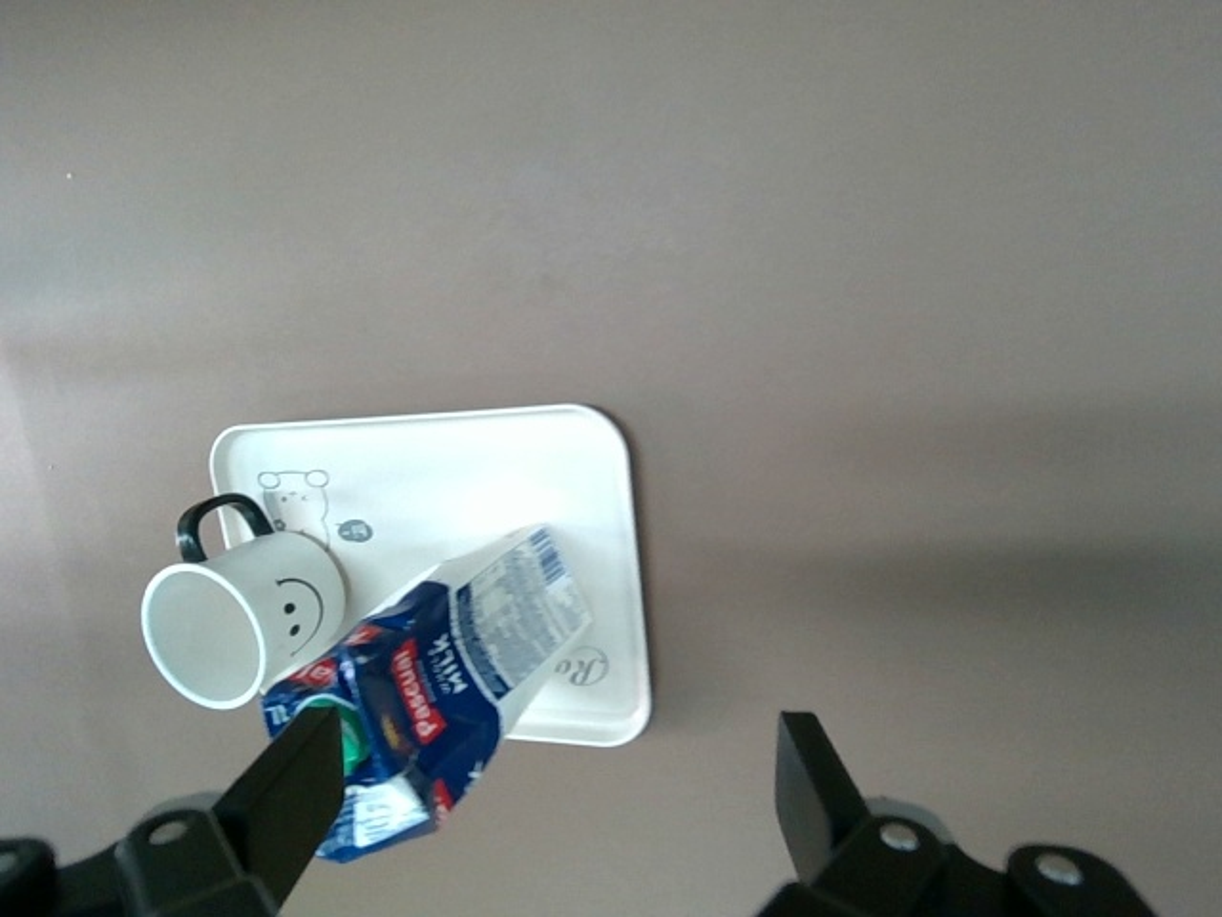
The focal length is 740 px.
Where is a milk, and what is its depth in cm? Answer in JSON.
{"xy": [430, 671], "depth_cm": 33.4}
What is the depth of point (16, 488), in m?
0.596
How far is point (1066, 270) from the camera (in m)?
0.349
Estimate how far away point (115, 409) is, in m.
0.545
